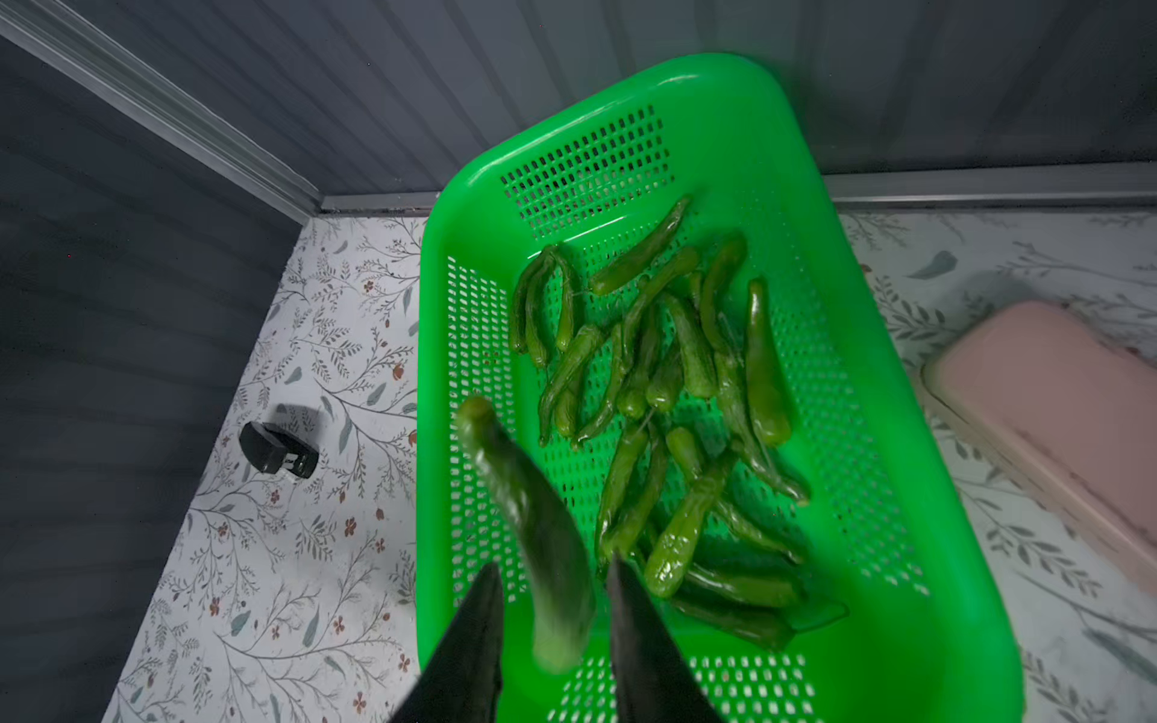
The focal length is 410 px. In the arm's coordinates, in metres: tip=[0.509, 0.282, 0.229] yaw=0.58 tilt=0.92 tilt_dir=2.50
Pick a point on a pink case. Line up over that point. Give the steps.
Pink case: pixel (1038, 393)
Where the gripper would land: (679, 552)
Gap right in the picture ≈ 0.184 m
Gap up in the picture ≈ 0.072 m
Picture right, in the arm's axes = (cos(yaw), sin(yaw)) = (cos(0.58), sin(0.58)) = (0.836, 0.548)
Picture up, in the arm's axes = (-sin(yaw), cos(yaw)) = (-0.548, 0.836)
Move = gap right × picture right + gap up × picture up = 0.184 × (0.836, 0.548) + 0.072 × (-0.548, 0.836) = (0.114, 0.161) m
Goal = tip + move = (0.509, 0.282) + (0.114, 0.161) = (0.623, 0.443) m
Length of the move = √(0.114² + 0.161²) = 0.197 m
Already lined up (within 0.02 m)? 0.197 ≥ 0.02, so no
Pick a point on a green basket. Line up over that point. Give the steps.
Green basket: pixel (693, 129)
Where the gripper would land: (679, 552)
Gap right in the picture ≈ 0.041 m
Gap up in the picture ≈ 0.264 m
Picture right, in the arm's axes = (cos(yaw), sin(yaw)) = (cos(0.58), sin(0.58)) = (0.836, 0.548)
Picture up, in the arm's axes = (-sin(yaw), cos(yaw)) = (-0.548, 0.836)
Move = gap right × picture right + gap up × picture up = 0.041 × (0.836, 0.548) + 0.264 × (-0.548, 0.836) = (-0.110, 0.243) m
Goal = tip + move = (0.509, 0.282) + (-0.110, 0.243) = (0.399, 0.525) m
Length of the move = √((-0.110)² + 0.243²) = 0.267 m
Already lined up (within 0.02 m)? 0.267 ≥ 0.02, so no
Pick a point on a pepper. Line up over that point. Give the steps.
Pepper: pixel (636, 259)
Where the gripper would land: (679, 552)
Gap right in the picture ≈ -0.015 m
Gap up in the picture ≈ 0.201 m
Picture right, in the arm's axes = (cos(yaw), sin(yaw)) = (cos(0.58), sin(0.58)) = (0.836, 0.548)
Picture up, in the arm's axes = (-sin(yaw), cos(yaw)) = (-0.548, 0.836)
Move = gap right × picture right + gap up × picture up = -0.015 × (0.836, 0.548) + 0.201 × (-0.548, 0.836) = (-0.123, 0.160) m
Goal = tip + move = (0.509, 0.282) + (-0.123, 0.160) = (0.386, 0.442) m
Length of the move = √((-0.123)² + 0.160²) = 0.202 m
Already lined up (within 0.02 m)? 0.202 ≥ 0.02, so no
